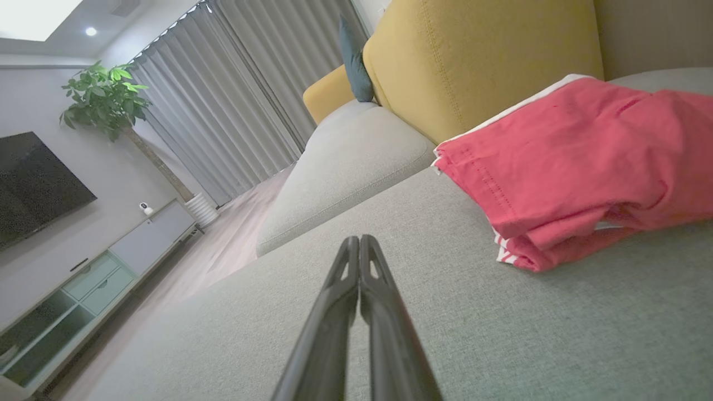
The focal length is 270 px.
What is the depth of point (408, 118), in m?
0.961
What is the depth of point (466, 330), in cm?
18.9
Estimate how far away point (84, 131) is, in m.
2.625
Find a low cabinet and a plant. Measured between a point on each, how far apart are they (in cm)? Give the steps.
Low cabinet: at (94, 268), depth ~ 193.0 cm
Plant: at (105, 94), depth ~ 261.8 cm
Offset in the image plane ~ 170.8 cm
Depth offset = 261.8 - 193.0 = 68.8 cm
Total distance = sqrt(offset in the image plane**2 + depth offset**2) = sqrt(170.8**2 + 68.8**2) = 184.1 cm
